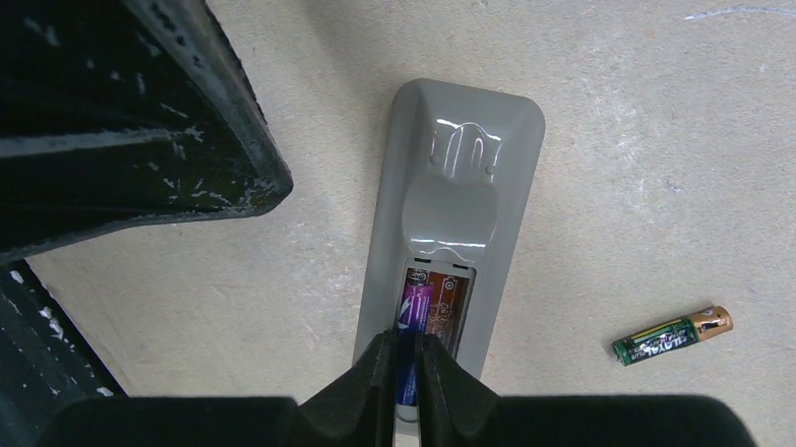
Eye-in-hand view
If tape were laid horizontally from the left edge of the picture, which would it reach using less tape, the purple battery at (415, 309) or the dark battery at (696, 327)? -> The purple battery
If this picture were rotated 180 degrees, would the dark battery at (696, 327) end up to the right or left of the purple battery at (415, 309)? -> Left
